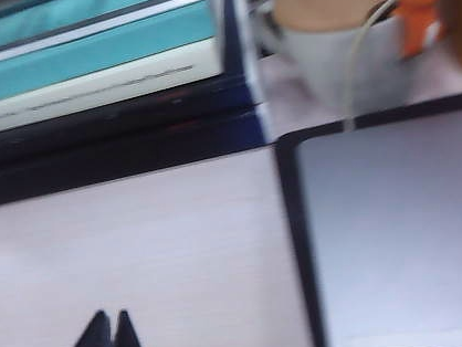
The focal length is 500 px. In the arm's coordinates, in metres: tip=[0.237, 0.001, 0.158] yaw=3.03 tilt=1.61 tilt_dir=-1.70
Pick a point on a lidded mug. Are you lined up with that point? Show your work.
Lidded mug: at (345, 24)
Where the gripper would land if it went straight down: below the picture
Error right in the picture ~ 0.101 m
Error up in the picture ~ 0.227 m
Picture right, in the arm's axes = (cos(yaw), sin(yaw)) = (cos(3.03), sin(3.03)) = (-0.994, 0.111)
Picture up, in the arm's axes = (-sin(yaw), cos(yaw)) = (-0.111, -0.994)
Move = error right * picture right + error up * picture up = 0.101 * (-0.994, 0.111) + 0.227 * (-0.111, -0.994) = (-0.126, -0.214) m
Goal = tip + move = (0.237, 0.001) + (-0.126, -0.214) = (0.111, -0.213) m
Distance to move = sqrt((-0.126)**2 + (-0.214)**2) = 0.248 m
Lined up (within 0.02 m)? 0.248 >= 0.02, so no
